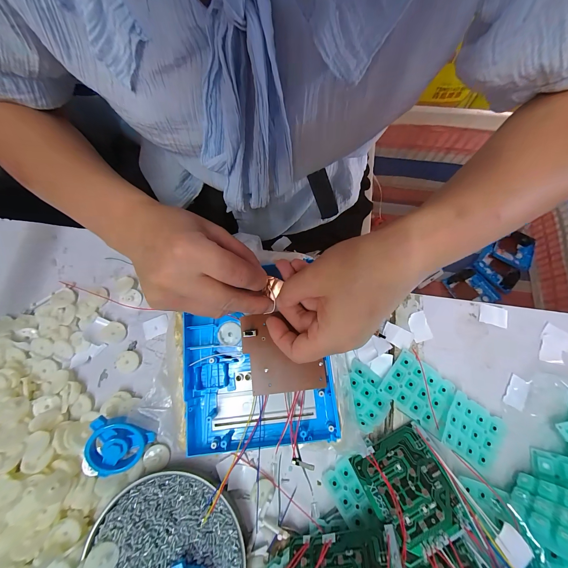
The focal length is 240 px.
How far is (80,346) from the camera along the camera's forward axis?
0.269 m

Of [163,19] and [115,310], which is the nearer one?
[163,19]

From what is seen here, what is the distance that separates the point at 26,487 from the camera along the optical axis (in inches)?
8.29

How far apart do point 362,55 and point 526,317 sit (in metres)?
0.302

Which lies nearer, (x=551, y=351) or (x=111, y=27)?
(x=111, y=27)

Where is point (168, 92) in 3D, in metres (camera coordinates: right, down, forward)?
(-0.086, -0.142, 0.182)

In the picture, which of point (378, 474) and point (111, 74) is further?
point (378, 474)

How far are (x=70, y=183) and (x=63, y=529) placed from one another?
30.1cm

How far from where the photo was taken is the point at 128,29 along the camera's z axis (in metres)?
0.154

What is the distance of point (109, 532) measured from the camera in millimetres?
211

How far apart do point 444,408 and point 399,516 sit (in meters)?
0.097

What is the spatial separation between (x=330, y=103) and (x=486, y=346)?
0.277 meters

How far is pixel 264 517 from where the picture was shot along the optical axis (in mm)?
225

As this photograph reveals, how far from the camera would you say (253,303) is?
8.13 inches

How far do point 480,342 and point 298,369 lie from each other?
19.5 centimetres

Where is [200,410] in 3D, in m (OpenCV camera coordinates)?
(-0.076, 0.115, 0.223)

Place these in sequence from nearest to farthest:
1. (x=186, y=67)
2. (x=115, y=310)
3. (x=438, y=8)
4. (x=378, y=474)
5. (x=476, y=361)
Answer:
(x=438, y=8)
(x=186, y=67)
(x=378, y=474)
(x=476, y=361)
(x=115, y=310)

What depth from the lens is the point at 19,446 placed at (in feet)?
0.734

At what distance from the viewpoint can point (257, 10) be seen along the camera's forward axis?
0.128 m

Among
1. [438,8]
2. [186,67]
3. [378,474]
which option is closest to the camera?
[438,8]

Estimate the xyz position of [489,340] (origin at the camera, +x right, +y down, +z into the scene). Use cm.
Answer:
(21.6, 5.9, 25.8)

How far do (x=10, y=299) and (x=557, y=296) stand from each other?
1.429 meters

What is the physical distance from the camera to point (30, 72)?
0.196m
